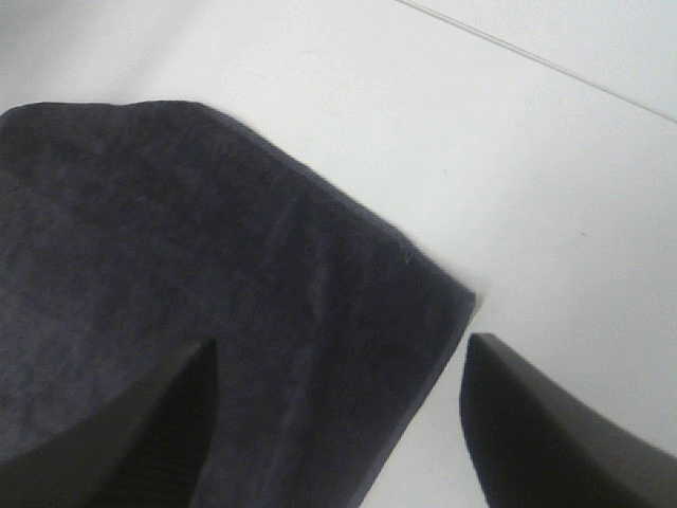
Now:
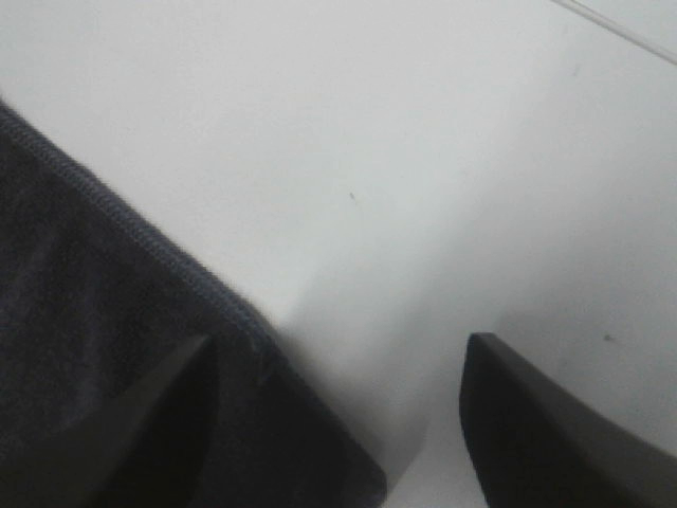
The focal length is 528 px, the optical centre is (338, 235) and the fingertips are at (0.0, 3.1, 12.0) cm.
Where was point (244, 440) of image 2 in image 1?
[400, 291]
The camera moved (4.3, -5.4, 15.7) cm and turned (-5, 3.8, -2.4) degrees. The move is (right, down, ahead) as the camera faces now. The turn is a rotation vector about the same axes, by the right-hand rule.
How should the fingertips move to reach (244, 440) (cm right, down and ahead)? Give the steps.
Same point in image 1: (400, 291)
Lens distortion: small
With the camera's turn undone = (400, 291) rotated by (5, -3.8, 2.4) degrees = (363, 246)
Parallax in y = 246 - 440 = -194 px
Pixels from centre = 246 - 235 = 11 px
Depth = (focal length · move down - pixels from centre · move ahead) / parallax = (528 · (-5.4) - 11 · 15.7) / (-194) = (-2851.2 - 172.7) / (-194) = -3023.9 / (-194) = 15.6 cm
Right of the camera = (x - centre x) · depth / focal length = (244 - 338) · 15.6 / 528 = -2.8 cm
Down from the camera = (y - centre y) · depth / focal length = (440 - 235) · 15.6 / 528 = 6.1 cm
Offset = (right, down, depth) - fingertips = (-2.8, 6.1, 15.6) - (0.0, 3.1, 12.0) = (-2.8, 3.0, 3.6) cm
Would the fingertips close on that exact spot? no
